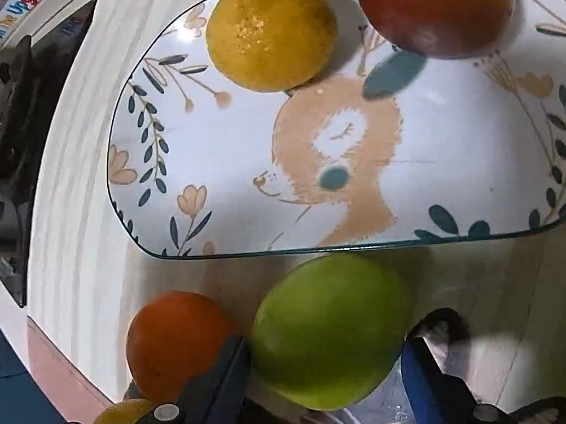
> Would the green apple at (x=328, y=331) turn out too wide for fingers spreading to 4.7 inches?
No.
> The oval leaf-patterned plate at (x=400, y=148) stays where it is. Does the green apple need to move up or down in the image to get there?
Up.
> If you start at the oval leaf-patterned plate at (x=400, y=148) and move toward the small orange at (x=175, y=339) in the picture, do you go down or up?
Down.
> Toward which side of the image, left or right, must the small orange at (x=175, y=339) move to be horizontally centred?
Right.
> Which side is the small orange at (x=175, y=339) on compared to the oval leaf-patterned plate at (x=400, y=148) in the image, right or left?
Left.
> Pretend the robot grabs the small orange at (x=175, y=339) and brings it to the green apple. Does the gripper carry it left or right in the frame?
Right.
